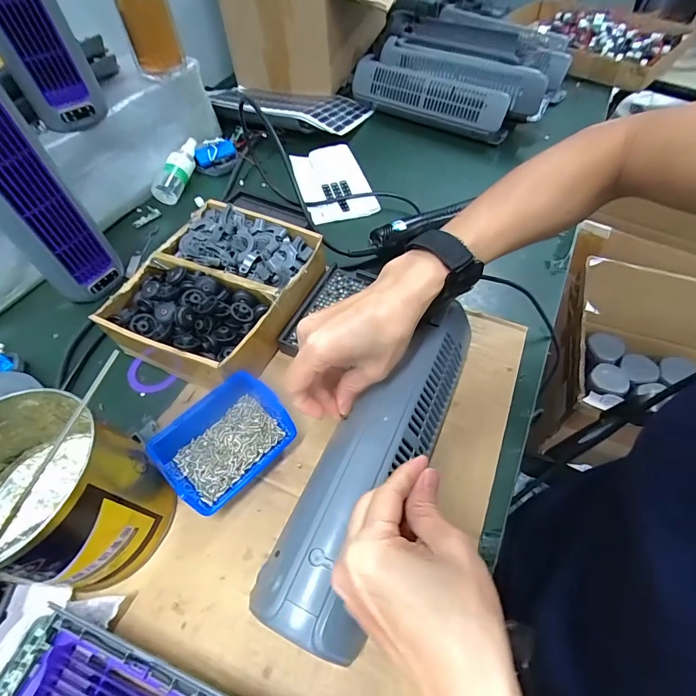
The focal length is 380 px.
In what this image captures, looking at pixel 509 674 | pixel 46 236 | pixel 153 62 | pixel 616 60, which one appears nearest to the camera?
pixel 509 674

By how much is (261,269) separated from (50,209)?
0.23 meters

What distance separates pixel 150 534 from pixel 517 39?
3.426 feet

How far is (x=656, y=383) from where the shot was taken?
32.81 inches

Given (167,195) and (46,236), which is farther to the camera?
(167,195)

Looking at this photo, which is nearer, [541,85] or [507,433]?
[507,433]

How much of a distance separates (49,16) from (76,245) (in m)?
0.25

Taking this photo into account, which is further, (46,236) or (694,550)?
(46,236)

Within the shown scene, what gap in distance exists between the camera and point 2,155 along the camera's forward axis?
36.1cm

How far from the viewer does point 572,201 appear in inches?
11.72

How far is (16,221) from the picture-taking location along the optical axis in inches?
15.67

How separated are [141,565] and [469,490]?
288 mm

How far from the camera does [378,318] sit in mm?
278

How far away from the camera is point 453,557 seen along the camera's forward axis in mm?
193

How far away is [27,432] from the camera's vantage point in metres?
0.31

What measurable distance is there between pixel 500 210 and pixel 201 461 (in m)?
0.33

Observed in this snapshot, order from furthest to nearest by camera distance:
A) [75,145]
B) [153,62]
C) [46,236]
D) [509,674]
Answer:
[153,62] → [75,145] → [46,236] → [509,674]

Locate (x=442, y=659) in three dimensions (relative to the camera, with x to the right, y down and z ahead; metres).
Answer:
(0.042, 0.137, 0.169)

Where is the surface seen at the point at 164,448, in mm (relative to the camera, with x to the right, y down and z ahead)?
(-166, 91, 347)

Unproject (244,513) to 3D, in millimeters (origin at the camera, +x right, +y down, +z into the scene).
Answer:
(-92, 147, 343)

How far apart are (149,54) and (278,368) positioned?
1.756 feet

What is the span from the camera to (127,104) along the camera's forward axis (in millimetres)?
562

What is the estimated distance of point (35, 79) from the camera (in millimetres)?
457
